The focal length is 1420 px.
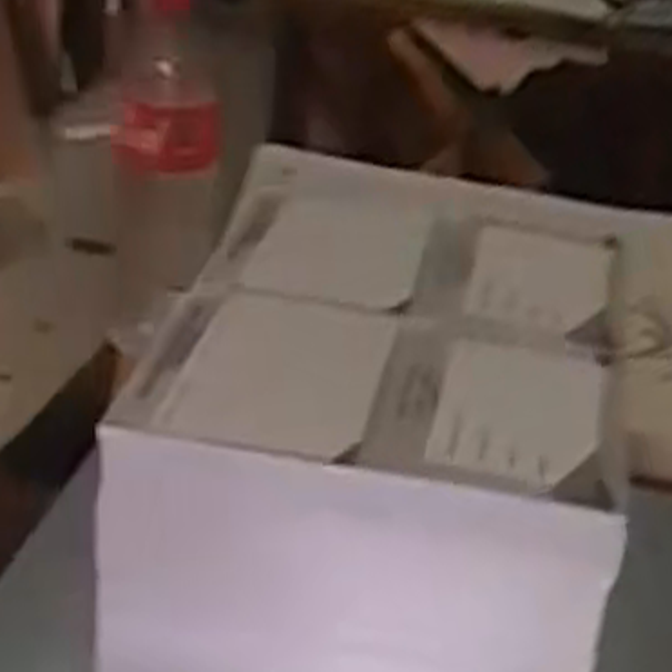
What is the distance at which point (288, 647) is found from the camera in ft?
1.940

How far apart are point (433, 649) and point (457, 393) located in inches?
4.79

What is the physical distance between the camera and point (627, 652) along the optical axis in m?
0.762

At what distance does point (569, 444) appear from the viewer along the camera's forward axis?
59.3 cm

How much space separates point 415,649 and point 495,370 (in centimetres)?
14.5

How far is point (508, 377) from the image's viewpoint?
2.135 ft

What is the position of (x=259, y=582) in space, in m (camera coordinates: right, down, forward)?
(-0.031, 0.100, 0.573)

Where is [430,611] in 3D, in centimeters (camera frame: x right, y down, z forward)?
(3.9, 11.2, 57.3)

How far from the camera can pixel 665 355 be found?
1034 mm

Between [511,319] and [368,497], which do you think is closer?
[368,497]

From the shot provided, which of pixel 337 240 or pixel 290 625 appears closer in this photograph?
pixel 290 625

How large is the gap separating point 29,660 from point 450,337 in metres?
0.257

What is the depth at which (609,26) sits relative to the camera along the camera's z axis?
2.359m

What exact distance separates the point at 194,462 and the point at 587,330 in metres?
0.240

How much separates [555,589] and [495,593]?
24 mm

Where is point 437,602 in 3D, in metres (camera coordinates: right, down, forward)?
(0.041, 0.108, 0.570)

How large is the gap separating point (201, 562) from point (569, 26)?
1.868 metres

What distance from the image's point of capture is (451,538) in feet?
1.816

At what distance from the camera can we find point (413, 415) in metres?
0.624

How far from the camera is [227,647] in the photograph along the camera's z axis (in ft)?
1.964
